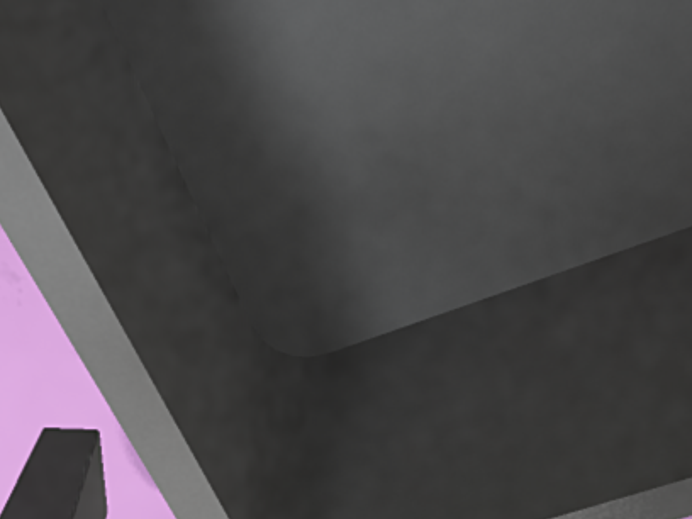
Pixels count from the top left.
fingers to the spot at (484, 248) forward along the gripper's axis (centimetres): 10
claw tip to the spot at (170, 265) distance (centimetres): 7
